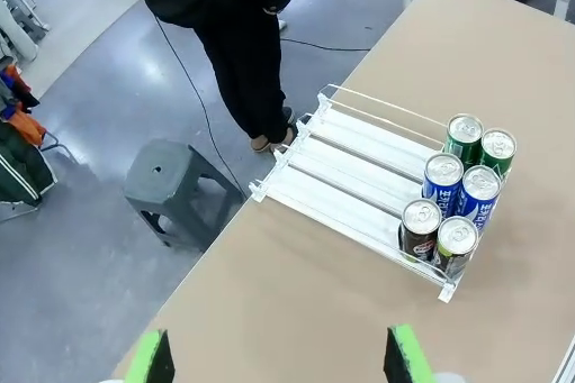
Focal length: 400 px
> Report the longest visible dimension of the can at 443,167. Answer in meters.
Around 0.07 m, longest side.
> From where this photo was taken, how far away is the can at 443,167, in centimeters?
About 51 cm.
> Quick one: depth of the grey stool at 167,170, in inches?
Somewhere near 56 in.
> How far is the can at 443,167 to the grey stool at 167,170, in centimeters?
113 cm
